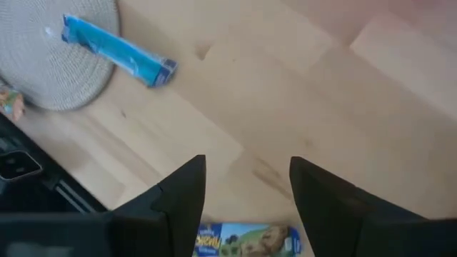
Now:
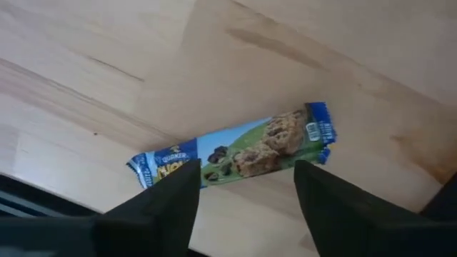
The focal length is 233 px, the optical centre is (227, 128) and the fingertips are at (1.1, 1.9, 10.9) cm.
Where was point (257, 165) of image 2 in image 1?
[252, 254]
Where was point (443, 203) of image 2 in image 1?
out of view
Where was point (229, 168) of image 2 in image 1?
[236, 251]
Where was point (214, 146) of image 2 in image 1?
[231, 233]
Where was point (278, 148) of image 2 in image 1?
[266, 247]
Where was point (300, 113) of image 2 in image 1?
[283, 231]
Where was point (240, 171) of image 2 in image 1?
[241, 255]
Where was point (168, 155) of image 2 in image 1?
[203, 229]
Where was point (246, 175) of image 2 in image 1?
out of view
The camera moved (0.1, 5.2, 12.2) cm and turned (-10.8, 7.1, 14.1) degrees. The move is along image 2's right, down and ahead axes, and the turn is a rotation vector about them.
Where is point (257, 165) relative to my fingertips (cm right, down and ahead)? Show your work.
Same point in image 1: (252, 254)
Lens distortion: small
Corrected for the turn = (252, 254) rotated by (10.8, -7.1, -14.1) degrees = (245, 196)
Parallax in y = 196 - 165 = 31 px
Pixels from centre = 196 - 128 = 68 px
Depth = (focal length * move down - pixels from centre * move ahead) / parallax = (233 * 5.2 - 68 * 12.2) / 31 = (1211.6 - 829.6) / 31 = 382 / 31 = 12.3 cm
Right of the camera = (x - centre x) * depth / focal length = (257 - 227) * 12.3 / 233 = 1.6 cm
Down from the camera = (y - centre y) * depth / focal length = (165 - 128) * 12.3 / 233 = 2.0 cm
From the fingertips = (right, down, depth) - fingertips = (1.6, 2.0, 12.3) - (1.1, 1.9, 10.9) = (0.5, 0.1, 1.4) cm
Is that point where the fingertips would close? maybe
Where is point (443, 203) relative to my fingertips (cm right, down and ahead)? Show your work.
Same point in image 1: out of view, so can't triangulate
Depth by eye: about 14.4 cm
Right of the camera: about 13.5 cm
Down from the camera: about 4.7 cm
From the fingertips = (right, down, depth) - fingertips = (13.5, 4.7, 14.4) - (1.1, 1.9, 10.9) = (12.4, 2.8, 3.5) cm
Is that point where the fingertips would close? no
